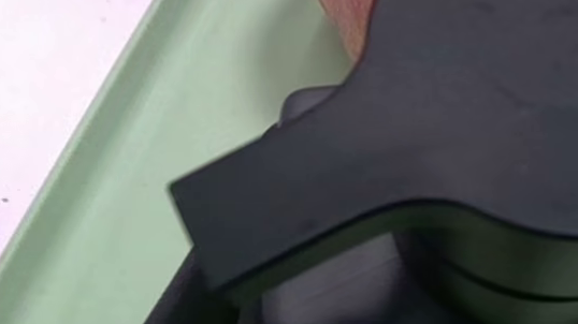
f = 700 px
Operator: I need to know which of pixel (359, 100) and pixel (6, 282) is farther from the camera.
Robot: pixel (6, 282)
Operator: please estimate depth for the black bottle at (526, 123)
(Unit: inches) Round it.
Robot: ~2 inches
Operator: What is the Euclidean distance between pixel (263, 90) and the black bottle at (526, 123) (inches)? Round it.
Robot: ~7 inches
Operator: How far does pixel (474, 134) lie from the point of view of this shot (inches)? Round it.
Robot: ~2 inches
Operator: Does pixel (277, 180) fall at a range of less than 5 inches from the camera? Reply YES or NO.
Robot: YES
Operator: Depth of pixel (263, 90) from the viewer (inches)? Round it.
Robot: ~9 inches
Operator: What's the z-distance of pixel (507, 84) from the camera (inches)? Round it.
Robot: ~2 inches
